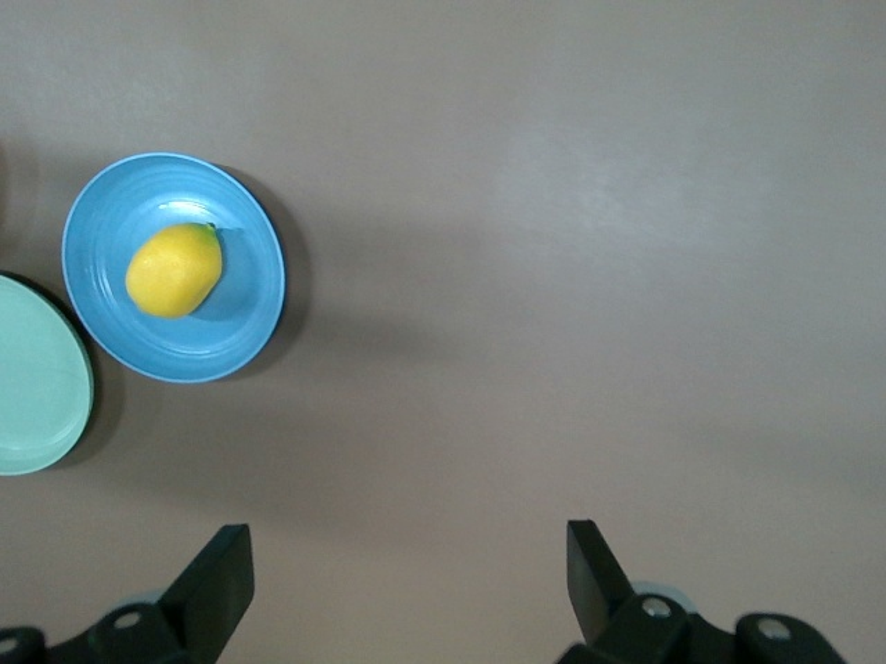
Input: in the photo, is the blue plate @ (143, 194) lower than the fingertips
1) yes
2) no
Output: 2)
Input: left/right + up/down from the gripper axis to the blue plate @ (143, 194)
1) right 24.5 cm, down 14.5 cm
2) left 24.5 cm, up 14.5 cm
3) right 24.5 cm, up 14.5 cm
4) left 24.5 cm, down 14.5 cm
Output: 2)
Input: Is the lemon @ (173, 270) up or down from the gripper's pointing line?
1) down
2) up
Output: 2)
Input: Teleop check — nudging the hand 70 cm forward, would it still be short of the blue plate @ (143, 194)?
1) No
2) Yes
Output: 1)
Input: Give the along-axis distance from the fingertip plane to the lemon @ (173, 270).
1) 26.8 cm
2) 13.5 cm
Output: 1)
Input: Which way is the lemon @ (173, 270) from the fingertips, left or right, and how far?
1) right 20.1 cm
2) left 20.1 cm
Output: 2)
